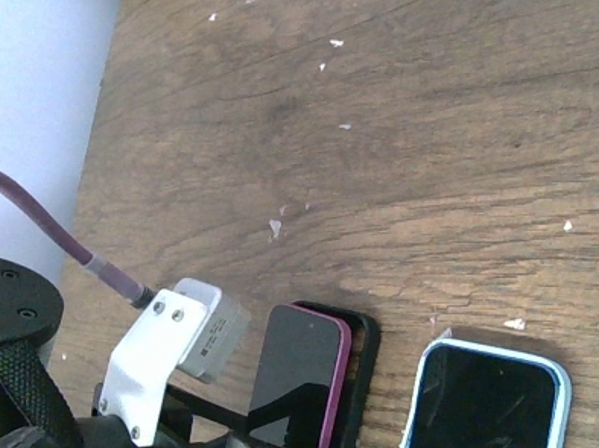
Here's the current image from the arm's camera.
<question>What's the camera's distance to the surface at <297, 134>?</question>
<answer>Approximately 439 millimeters.</answer>
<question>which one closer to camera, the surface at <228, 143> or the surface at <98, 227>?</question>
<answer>The surface at <228, 143>.</answer>
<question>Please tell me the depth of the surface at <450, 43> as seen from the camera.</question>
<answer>Approximately 358 millimeters.</answer>
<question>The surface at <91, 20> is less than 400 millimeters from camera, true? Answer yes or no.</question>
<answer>No.</answer>
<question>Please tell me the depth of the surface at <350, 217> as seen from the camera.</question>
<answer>Approximately 380 millimeters.</answer>
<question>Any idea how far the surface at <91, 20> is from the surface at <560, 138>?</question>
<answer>Approximately 670 millimeters.</answer>
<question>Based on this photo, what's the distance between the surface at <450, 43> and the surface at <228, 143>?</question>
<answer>Approximately 209 millimeters.</answer>
